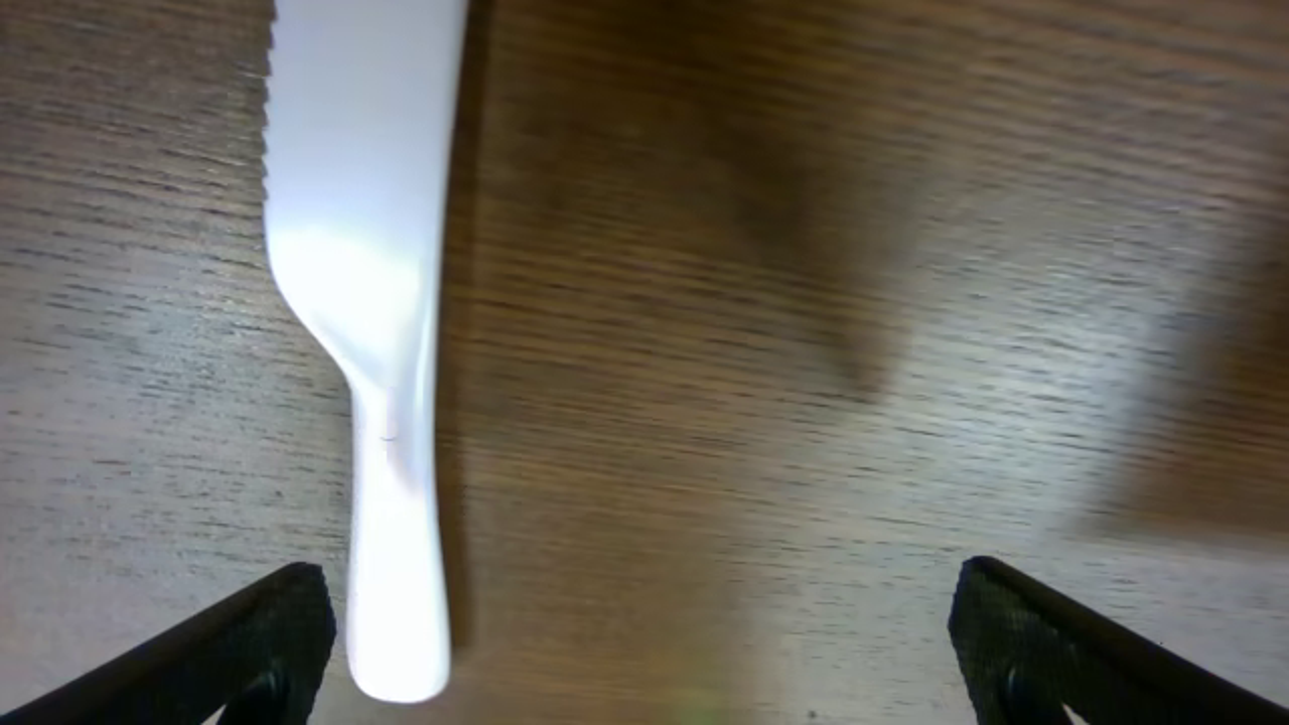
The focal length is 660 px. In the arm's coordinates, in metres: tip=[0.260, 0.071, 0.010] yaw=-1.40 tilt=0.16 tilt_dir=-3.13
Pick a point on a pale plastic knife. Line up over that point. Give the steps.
Pale plastic knife: at (365, 57)
Going straight down, the gripper lands at: (645, 479)
Gap right in the picture ≈ -0.032 m
Gap up in the picture ≈ 0.068 m
Picture right, in the arm's axes = (cos(yaw), sin(yaw)) = (cos(-1.40), sin(-1.40)) = (0.170, -0.985)
Picture up, in the arm's axes = (-sin(yaw), cos(yaw)) = (0.985, 0.170)
Move = gap right · picture right + gap up · picture up = -0.032 · (0.170, -0.985) + 0.068 · (0.985, 0.170) = (0.062, 0.043) m
Target = tip + move = (0.260, 0.071) + (0.062, 0.043) = (0.322, 0.114) m
Length of the move = √(0.062² + 0.043²) = 0.075 m
Lined up to begin with (within 0.02 m)? 0.075 ≥ 0.02, so no
